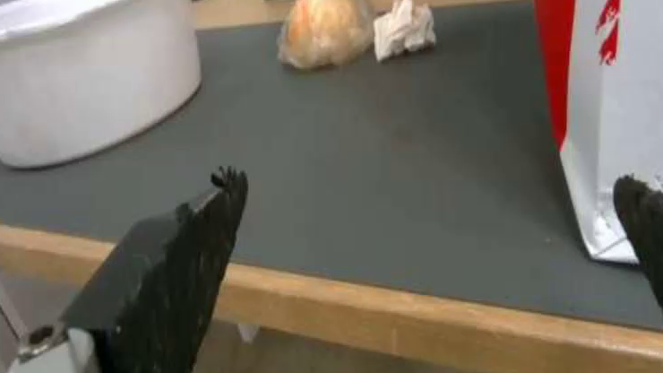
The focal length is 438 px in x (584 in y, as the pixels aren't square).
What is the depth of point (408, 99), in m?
0.364
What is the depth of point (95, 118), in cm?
36.6
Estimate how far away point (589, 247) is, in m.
0.200
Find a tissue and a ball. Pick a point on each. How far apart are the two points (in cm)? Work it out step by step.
Tissue: pixel (403, 26), depth ≈ 41.7 cm
Ball: pixel (325, 21), depth ≈ 42.7 cm
Offset across the image ≈ 7.6 cm
Depth offset = 42.7 − 41.7 = 1.0 cm
Straight-line distance = √(offset across the image² + depth offset²) = √(7.6² + 1.0²) = 7.7 cm
